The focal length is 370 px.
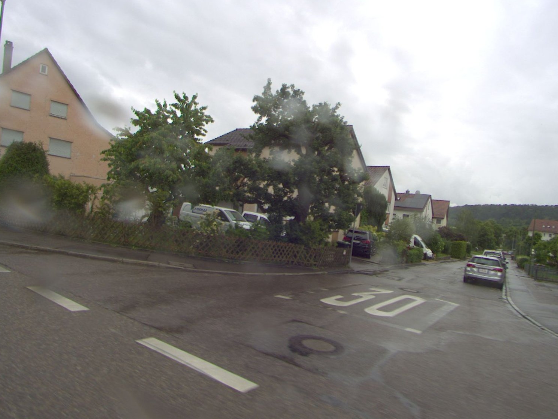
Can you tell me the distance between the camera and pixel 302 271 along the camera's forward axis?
13792 mm

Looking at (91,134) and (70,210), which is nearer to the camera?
(70,210)

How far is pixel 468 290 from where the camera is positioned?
51.2 feet

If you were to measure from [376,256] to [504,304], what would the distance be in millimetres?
14440

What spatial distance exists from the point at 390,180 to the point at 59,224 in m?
41.4

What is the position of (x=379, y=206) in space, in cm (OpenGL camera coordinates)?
(927, 20, -3416)

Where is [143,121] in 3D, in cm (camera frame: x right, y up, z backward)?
(-618, 384, -1681)

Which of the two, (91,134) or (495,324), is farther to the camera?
(91,134)

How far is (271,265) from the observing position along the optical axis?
13.7 meters

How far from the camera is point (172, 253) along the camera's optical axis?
489 inches

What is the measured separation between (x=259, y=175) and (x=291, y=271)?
360 cm

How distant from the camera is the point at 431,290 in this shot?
1341cm

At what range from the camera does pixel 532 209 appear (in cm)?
3550

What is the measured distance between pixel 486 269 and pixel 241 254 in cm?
1258

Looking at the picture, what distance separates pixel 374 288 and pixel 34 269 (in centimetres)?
929

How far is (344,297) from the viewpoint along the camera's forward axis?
30.5 feet

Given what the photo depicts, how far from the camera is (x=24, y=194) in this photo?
13.2 meters

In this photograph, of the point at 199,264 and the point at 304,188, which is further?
the point at 304,188

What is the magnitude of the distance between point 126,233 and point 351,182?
31.1ft

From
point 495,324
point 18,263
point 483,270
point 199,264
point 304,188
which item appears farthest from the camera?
point 483,270

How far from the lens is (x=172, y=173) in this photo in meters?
14.1

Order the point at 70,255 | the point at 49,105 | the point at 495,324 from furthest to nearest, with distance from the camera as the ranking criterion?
1. the point at 49,105
2. the point at 70,255
3. the point at 495,324

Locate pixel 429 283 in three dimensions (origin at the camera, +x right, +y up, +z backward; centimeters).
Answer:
(669, -316, -1639)
